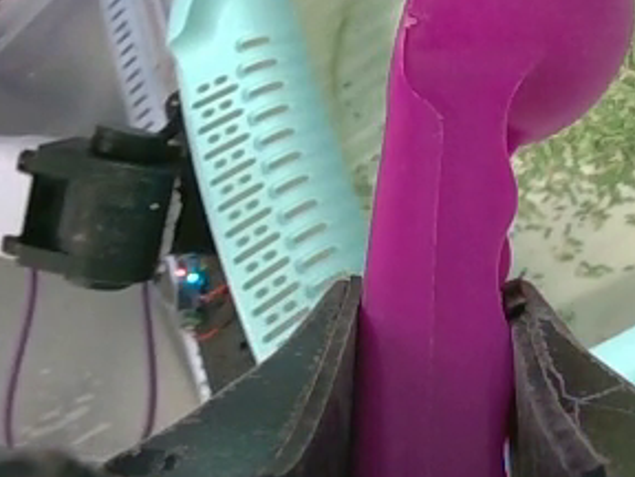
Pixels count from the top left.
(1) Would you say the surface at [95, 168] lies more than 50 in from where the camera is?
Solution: no
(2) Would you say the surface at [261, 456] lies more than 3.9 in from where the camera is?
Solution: no
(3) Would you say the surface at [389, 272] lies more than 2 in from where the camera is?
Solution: yes
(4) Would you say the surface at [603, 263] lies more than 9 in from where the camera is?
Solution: yes
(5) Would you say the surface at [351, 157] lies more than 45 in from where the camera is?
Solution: no
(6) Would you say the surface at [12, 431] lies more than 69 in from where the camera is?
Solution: no
